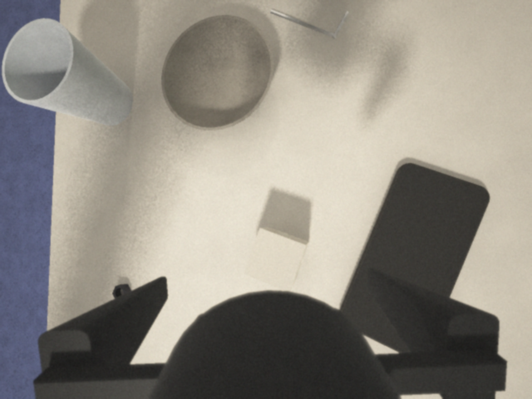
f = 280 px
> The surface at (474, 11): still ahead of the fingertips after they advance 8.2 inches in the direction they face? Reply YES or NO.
NO.
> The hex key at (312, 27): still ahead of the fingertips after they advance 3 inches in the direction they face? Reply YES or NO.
YES.
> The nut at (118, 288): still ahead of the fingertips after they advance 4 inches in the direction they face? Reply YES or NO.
YES.
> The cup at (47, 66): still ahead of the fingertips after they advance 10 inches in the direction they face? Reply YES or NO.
NO.
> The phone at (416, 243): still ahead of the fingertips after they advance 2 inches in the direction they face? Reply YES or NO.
YES.
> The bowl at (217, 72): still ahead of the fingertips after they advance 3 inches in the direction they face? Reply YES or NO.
YES.
